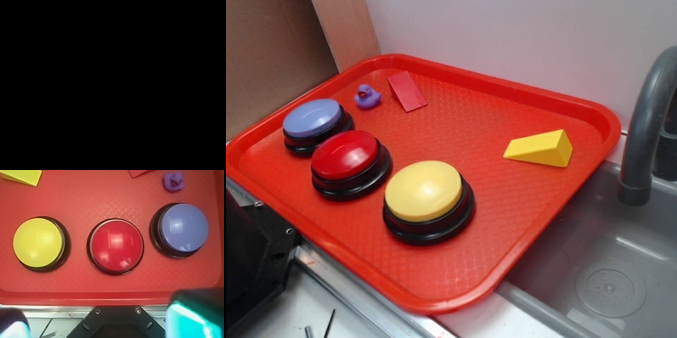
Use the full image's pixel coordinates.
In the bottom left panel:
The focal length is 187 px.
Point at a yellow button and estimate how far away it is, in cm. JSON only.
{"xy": [40, 243], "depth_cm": 27.0}
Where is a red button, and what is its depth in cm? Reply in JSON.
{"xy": [115, 246], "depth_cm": 27.1}
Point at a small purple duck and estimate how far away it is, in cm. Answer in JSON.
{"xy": [173, 182], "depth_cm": 29.2}
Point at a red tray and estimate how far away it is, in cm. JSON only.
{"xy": [99, 295], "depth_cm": 29.0}
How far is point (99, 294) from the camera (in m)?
0.293
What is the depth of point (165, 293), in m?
0.294
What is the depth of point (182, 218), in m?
0.272
